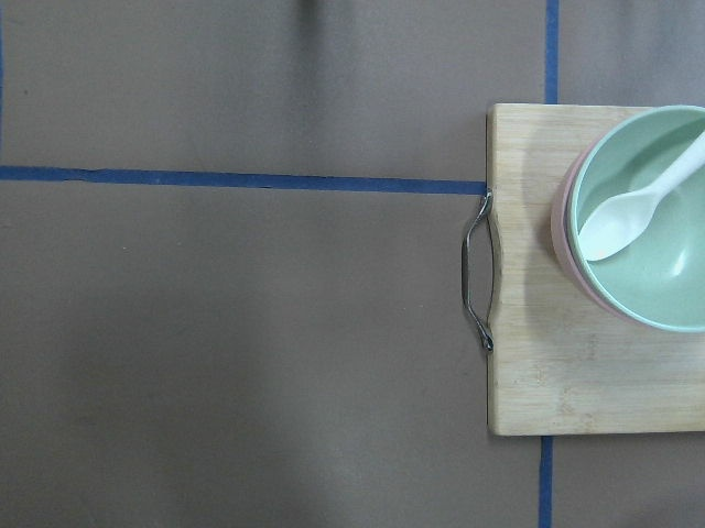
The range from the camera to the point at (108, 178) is 35.9 cm.
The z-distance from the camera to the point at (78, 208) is 35.7 cm.
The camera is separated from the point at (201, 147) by 36.5 cm.
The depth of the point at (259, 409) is 36.3 cm.
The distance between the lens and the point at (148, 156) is 36.2 cm.
